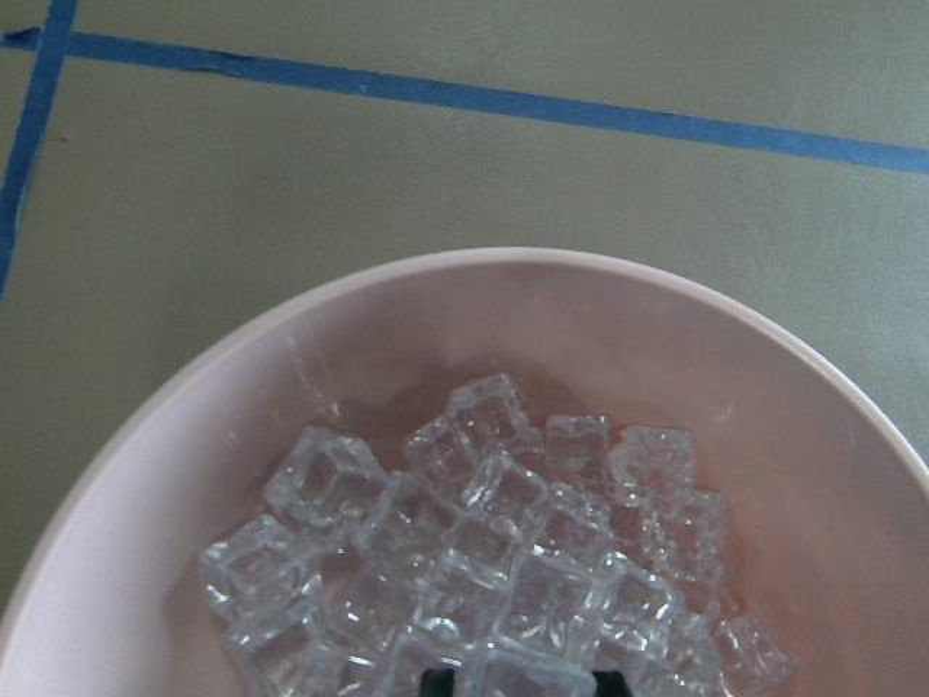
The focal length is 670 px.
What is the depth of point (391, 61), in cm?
25.8
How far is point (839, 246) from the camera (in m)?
0.26
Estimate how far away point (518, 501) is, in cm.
19.0
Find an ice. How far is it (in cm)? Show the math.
Pixel: (756, 667)
Endpoints: (721, 660), (782, 652)
Span in pixels = √((782 - 721)² + (660 - 652)²) = 62 px
Real span ≈ 1.7 cm
Distance from the camera = focal length · real span / span in pixels = 670 · 1.7 / 62 = 18.4 cm
